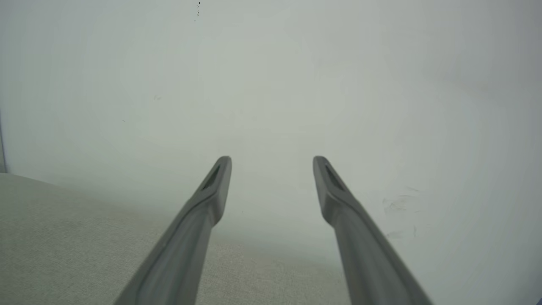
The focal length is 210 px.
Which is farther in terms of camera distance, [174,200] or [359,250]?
[174,200]

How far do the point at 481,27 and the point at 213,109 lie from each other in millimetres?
684

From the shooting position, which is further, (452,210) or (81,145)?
(81,145)

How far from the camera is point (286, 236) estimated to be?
0.630 metres

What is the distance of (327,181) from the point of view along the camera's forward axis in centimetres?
9.1

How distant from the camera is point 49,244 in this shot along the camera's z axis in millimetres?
316

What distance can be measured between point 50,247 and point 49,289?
0.094 meters

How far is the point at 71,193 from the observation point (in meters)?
0.481

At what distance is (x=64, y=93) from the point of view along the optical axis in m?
0.647

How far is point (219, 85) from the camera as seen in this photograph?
569 mm

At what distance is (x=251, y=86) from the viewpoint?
55.6 cm

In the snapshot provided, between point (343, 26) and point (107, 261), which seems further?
point (343, 26)

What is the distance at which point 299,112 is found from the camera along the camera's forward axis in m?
0.551

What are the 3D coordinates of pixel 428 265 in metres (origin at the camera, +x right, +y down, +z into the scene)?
(0.462, 0.334, 0.579)

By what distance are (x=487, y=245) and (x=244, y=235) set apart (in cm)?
69.5

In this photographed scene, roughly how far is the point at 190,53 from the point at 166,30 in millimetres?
92

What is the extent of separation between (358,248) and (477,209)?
0.717 metres

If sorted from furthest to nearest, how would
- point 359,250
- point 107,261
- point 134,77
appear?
point 134,77
point 107,261
point 359,250

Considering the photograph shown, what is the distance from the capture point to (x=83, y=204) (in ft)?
1.466

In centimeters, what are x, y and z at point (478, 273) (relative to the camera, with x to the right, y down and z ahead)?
(60.6, 35.5, 55.9)

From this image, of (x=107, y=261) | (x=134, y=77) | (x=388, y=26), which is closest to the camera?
(x=107, y=261)

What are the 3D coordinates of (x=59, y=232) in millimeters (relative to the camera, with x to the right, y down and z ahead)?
(-369, 145, 347)

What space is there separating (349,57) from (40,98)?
0.992 meters
